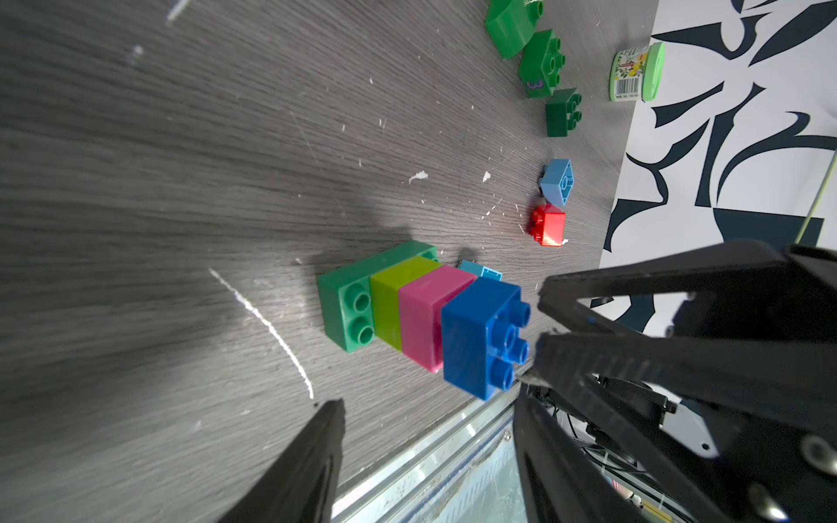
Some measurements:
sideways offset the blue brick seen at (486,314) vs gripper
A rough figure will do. 2 centimetres to the right
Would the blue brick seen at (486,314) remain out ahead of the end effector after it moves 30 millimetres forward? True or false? false
